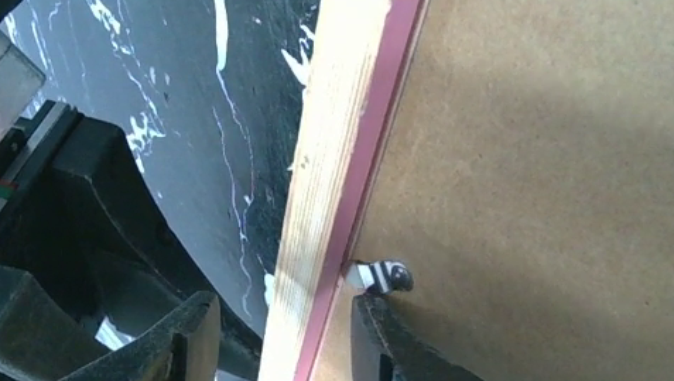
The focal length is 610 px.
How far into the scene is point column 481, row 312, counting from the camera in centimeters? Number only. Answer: 12.2
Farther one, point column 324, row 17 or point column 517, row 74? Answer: point column 324, row 17
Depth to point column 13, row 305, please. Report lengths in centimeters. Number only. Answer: 14.4
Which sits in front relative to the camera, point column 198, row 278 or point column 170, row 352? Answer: point column 170, row 352
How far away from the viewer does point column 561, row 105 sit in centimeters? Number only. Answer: 9.2
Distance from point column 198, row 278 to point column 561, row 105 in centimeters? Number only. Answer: 14.8
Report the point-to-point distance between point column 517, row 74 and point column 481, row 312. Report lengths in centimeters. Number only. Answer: 4.9
